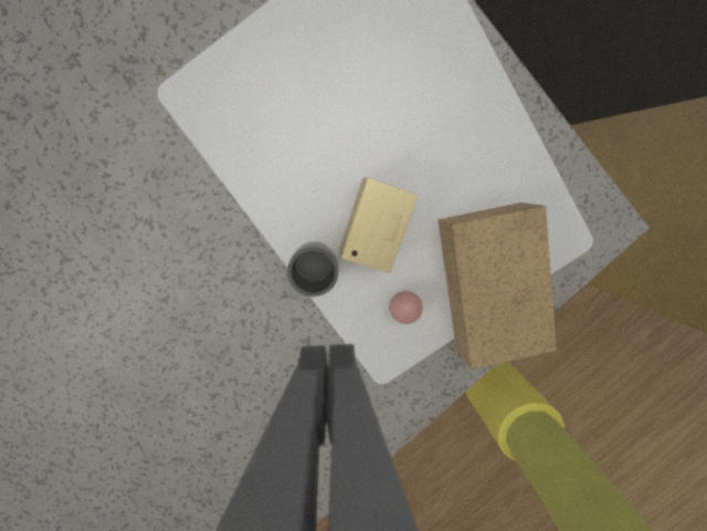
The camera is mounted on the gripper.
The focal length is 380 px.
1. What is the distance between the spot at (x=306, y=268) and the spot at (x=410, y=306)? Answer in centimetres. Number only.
12.9
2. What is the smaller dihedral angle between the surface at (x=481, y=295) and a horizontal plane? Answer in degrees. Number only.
0
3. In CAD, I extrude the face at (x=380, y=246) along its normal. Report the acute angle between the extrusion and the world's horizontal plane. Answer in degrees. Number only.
89
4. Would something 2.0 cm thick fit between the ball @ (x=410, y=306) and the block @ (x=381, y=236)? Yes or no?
Yes
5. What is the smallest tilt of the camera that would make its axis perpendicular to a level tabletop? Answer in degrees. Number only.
14
